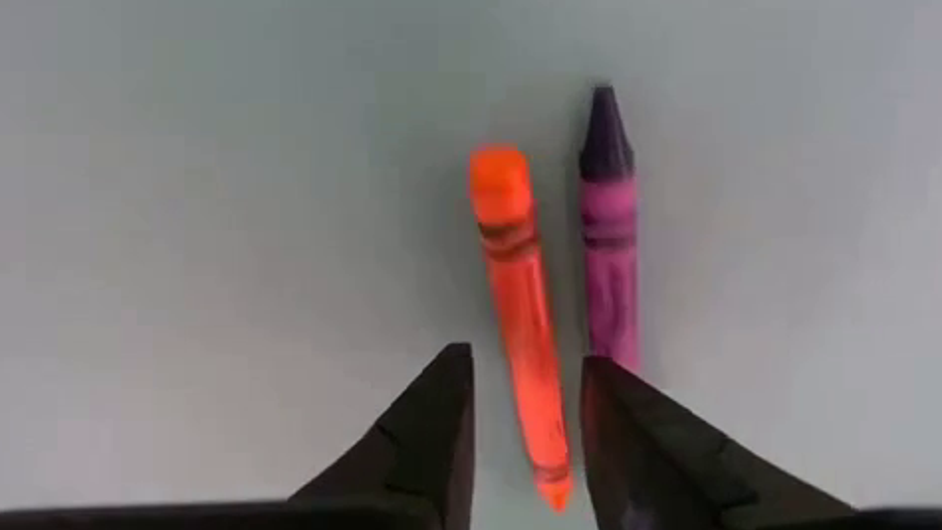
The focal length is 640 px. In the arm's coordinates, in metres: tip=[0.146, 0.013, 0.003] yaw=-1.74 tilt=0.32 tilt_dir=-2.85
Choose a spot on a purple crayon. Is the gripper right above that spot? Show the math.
Purple crayon: at (607, 239)
Spot straight below the gripper: (533, 348)
Offset right in the picture ≈ 0.013 m
Offset up in the picture ≈ 0.020 m
Picture right, in the arm's axes = (cos(yaw), sin(yaw)) = (cos(-1.74), sin(-1.74)) = (-0.168, -0.986)
Picture up, in the arm's axes = (-sin(yaw), cos(yaw)) = (0.986, -0.168)
Move = offset right × picture right + offset up × picture up = 0.013 × (-0.168, -0.986) + 0.020 × (0.986, -0.168) = (0.018, -0.016) m
New position = tip + move = (0.146, 0.013) + (0.018, -0.016) = (0.164, -0.003) m
Length of the move = √(0.018² + (-0.016)²) = 0.024 m
Lined up (within 0.02 m)? 0.024 ≥ 0.02, so no
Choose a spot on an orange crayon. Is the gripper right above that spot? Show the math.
Orange crayon: at (516, 290)
Spot straight below the gripper: (533, 348)
Offset right in the picture ≈ -0.003 m
Offset up in the picture ≈ 0.013 m
Picture right, in the arm's axes = (cos(yaw), sin(yaw)) = (cos(-1.74), sin(-1.74)) = (-0.168, -0.986)
Picture up, in the arm's axes = (-sin(yaw), cos(yaw)) = (0.986, -0.168)
Move = offset right × picture right + offset up × picture up = -0.003 × (-0.168, -0.986) + 0.013 × (0.986, -0.168) = (0.013, 0.001) m
New position = tip + move = (0.146, 0.013) + (0.013, 0.001) = (0.159, 0.014) m
Length of the move = √(0.013² + 0.001²) = 0.013 m
Lined up (within 0.02 m)? 0.013 < 0.02, so yes
